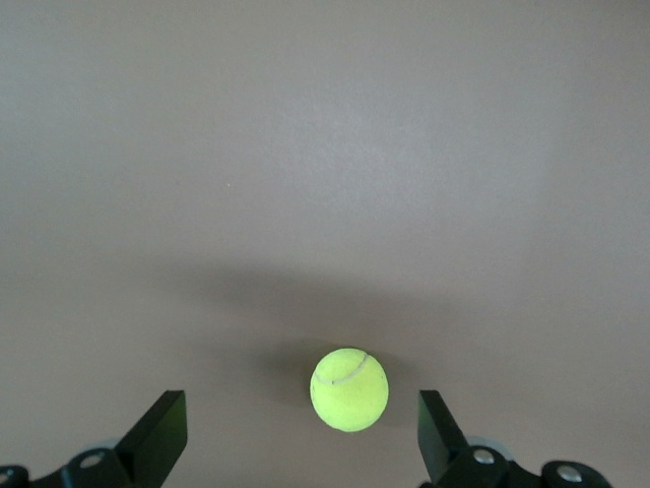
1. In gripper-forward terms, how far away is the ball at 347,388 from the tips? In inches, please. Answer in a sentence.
The approach depth from the fingertips to the ball at 347,388 is about 6 inches.
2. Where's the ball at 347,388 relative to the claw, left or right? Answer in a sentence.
With respect to the fingers, the ball at 347,388 is located on the right.
